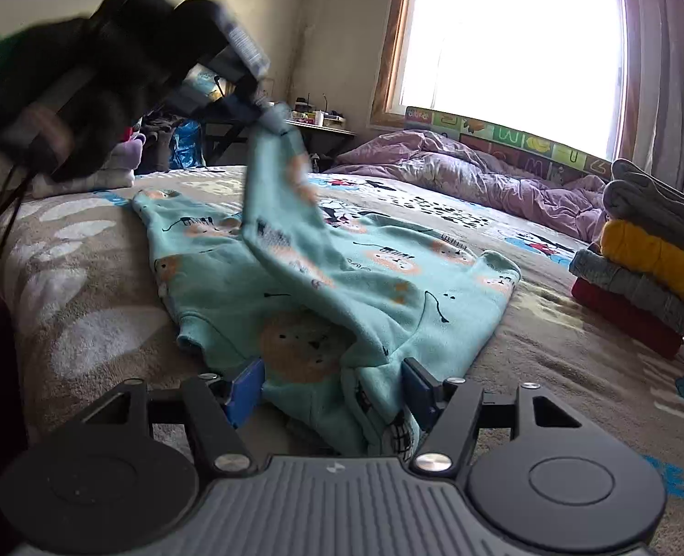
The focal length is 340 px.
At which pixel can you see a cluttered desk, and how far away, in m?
(319,124), 1.843 m

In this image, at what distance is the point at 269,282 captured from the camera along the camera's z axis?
0.259m

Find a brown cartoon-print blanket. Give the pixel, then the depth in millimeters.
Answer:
(85, 294), 201 millimeters

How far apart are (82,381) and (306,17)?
274.4cm

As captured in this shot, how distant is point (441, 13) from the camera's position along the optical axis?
1.565 metres

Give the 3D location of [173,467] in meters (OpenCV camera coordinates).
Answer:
(-0.031, 0.035, 0.050)

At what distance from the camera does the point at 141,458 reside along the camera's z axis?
0.166ft

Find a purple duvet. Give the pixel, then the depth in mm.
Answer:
(475, 173), 1405 mm

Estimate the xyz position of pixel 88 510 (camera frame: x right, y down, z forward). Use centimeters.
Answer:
(-4.1, 3.8, 3.4)

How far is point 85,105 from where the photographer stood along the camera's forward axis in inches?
4.66

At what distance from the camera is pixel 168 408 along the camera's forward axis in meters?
0.080

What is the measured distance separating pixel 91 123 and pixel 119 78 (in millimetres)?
28

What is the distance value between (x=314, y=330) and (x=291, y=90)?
248.4 centimetres

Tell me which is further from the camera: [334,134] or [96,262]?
[334,134]

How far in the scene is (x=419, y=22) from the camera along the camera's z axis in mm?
1660

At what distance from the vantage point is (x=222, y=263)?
272 millimetres

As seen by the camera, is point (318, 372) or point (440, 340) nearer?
point (318, 372)

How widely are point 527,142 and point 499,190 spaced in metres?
0.454

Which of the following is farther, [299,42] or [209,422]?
[299,42]

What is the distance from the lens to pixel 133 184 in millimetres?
529
